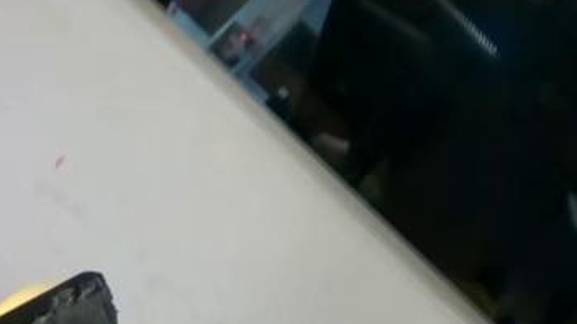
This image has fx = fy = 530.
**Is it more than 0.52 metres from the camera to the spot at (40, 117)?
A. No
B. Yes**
B

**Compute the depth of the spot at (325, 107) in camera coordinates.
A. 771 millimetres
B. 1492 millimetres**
A

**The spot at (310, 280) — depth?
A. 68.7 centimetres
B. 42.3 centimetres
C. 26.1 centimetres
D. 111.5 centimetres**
A

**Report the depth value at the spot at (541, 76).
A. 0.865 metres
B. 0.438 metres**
A

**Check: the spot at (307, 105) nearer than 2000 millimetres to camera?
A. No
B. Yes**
B

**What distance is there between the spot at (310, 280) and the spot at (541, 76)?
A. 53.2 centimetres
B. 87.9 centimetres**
A

